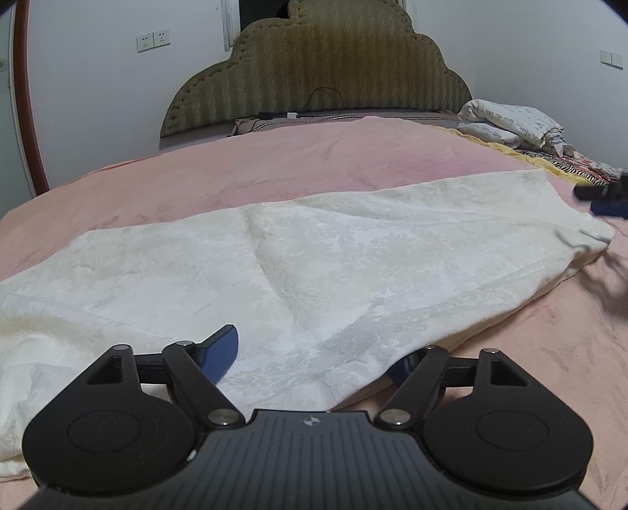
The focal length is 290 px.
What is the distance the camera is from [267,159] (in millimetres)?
469

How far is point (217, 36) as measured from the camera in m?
1.093

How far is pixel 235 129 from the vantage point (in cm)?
127.9

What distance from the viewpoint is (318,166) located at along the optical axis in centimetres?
41.9

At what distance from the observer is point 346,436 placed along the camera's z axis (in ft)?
0.179

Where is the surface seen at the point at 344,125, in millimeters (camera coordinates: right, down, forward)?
(94, -368, 706)

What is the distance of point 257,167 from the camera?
434 millimetres

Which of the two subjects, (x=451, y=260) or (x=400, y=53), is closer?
(x=451, y=260)

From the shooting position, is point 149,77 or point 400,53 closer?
point 149,77

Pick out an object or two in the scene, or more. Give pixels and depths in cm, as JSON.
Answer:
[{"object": "olive padded headboard", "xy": [314, 67], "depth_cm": 131.6}, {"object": "cream-white pants", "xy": [314, 251], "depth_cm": 20.0}, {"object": "pink bedspread", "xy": [274, 165], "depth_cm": 43.5}]

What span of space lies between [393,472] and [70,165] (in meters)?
1.751

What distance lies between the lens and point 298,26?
1.159 m

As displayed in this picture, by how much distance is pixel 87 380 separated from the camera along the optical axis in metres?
0.066

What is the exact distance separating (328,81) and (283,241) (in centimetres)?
155.0

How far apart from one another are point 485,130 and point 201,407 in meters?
1.120

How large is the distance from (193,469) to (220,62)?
158.1cm

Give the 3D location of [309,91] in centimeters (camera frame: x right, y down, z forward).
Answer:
(0.3, -94.0, 138.4)

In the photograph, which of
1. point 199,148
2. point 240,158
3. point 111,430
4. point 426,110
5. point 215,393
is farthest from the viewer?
point 426,110
